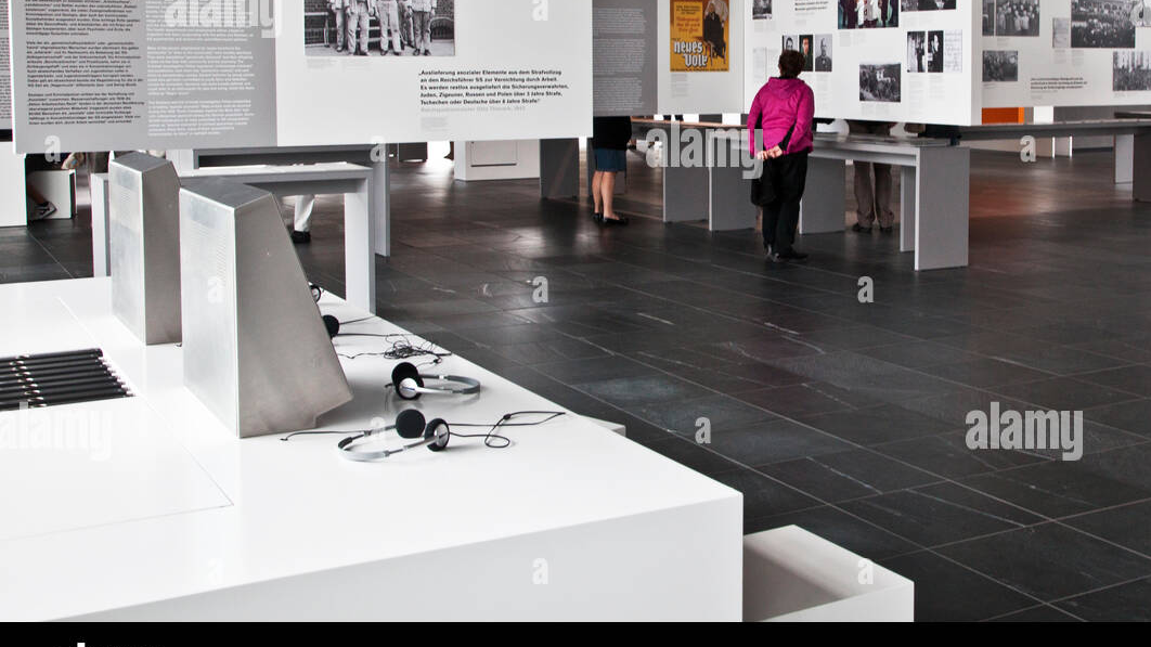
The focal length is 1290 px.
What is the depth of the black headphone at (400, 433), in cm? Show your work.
Edges: (337, 445), (450, 427)
True size across the view ≈ 20.9 cm
Size in the image = √((450 - 337)² + (445 - 427)²) = 114 px
Distance = focal length · true size / size in the image = 1290 · 20.9 / 114 = 236.5 cm
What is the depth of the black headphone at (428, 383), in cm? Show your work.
Edges: (391, 381), (480, 382)
True size across the view ≈ 18.9 cm
Size in the image = √((480 - 391)² + (382 - 381)²) = 89 px
Distance = focal length · true size / size in the image = 1290 · 18.9 / 89 = 273.9 cm
